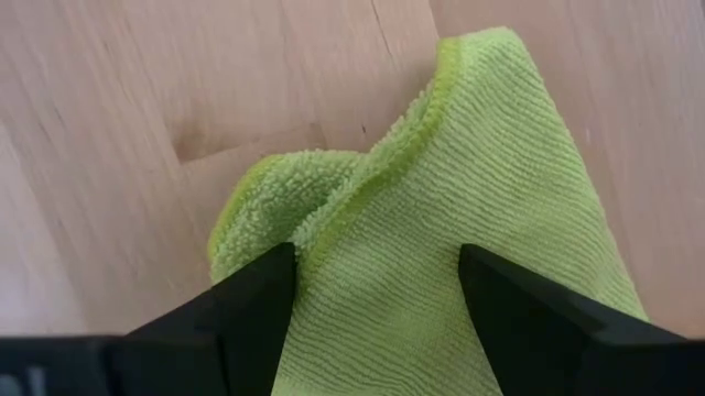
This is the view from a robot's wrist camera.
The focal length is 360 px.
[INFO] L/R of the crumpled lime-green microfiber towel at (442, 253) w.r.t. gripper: right
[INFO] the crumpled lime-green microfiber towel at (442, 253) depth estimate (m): 0.107
